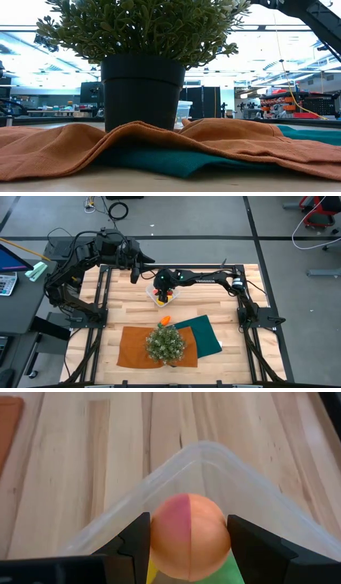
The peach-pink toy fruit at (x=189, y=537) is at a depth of 0.093 metres.
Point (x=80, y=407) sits 0.247 metres from the camera.
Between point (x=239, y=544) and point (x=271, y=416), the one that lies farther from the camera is point (x=271, y=416).
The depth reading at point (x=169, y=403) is 0.250 metres.
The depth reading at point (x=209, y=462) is 0.216 metres.
